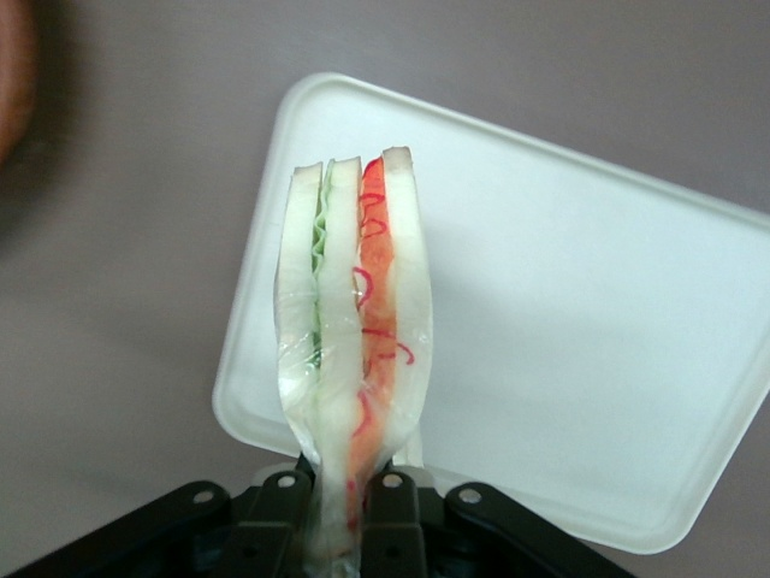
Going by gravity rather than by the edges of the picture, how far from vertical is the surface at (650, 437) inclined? Roughly 90°
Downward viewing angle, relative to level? Roughly 76°
